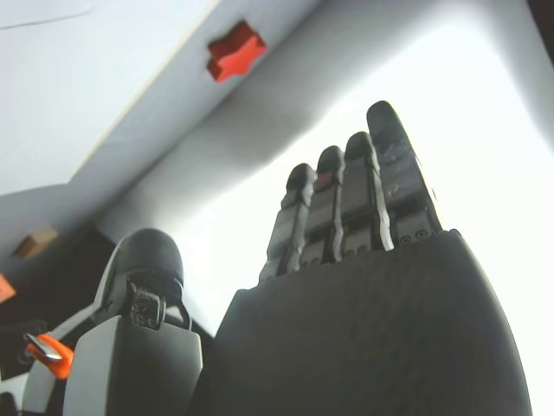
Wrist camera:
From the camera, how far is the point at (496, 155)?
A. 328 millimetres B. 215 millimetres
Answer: A
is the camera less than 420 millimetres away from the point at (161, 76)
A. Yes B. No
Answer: A
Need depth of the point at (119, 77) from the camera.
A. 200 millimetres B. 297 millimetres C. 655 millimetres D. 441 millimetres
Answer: A
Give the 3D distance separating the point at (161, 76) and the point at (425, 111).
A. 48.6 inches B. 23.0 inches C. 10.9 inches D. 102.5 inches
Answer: C
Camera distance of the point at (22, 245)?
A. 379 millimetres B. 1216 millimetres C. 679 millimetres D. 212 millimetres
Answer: A
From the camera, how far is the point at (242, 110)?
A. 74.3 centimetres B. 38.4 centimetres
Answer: B
